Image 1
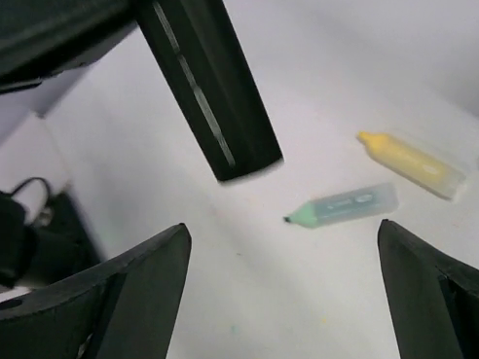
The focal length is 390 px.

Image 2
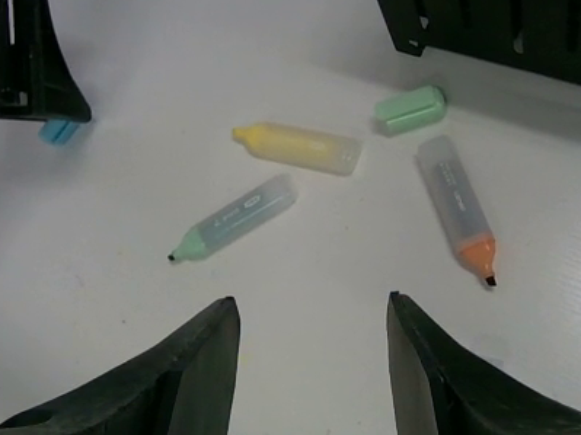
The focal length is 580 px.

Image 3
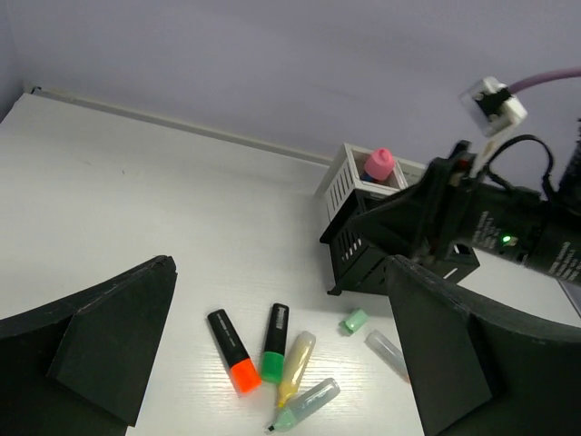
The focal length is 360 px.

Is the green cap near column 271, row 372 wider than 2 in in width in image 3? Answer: no
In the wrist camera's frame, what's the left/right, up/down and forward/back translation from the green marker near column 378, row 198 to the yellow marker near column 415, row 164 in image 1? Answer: 1.2 in right, 1.1 in up, 0.1 in back
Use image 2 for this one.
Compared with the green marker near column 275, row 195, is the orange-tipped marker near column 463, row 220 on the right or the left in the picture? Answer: right
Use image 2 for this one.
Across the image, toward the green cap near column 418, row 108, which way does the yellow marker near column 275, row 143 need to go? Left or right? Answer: right
